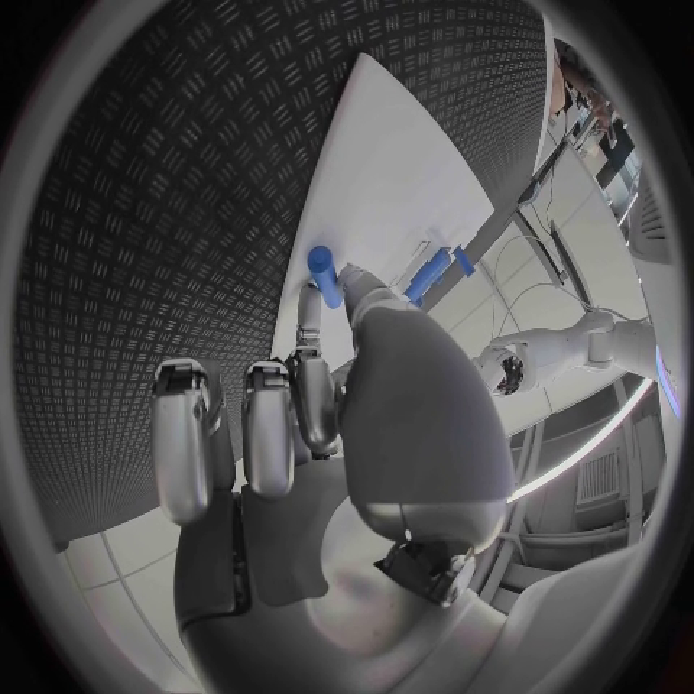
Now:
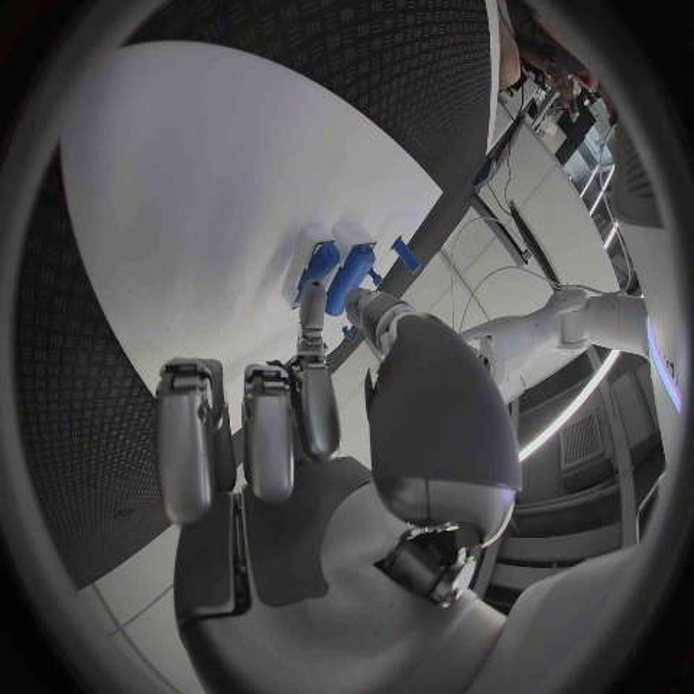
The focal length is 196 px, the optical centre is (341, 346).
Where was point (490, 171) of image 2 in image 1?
[534, 191]
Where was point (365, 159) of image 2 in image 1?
[458, 187]
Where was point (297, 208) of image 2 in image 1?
[417, 214]
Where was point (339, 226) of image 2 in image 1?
[430, 230]
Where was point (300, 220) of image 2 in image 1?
[415, 222]
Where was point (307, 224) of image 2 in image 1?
[417, 226]
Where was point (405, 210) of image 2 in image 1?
[468, 223]
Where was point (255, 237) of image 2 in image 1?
[393, 227]
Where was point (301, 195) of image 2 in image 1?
[422, 206]
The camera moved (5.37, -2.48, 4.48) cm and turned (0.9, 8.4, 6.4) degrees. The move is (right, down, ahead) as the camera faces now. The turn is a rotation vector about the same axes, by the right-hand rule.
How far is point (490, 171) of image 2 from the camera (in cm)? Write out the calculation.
Match in image 1: (534, 191)
Lens distortion: too large to triangulate
Depth ≈ 39.0 cm
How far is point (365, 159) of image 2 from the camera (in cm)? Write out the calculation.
Match in image 1: (458, 187)
Lens distortion: too large to triangulate
Depth ≈ 10.1 cm
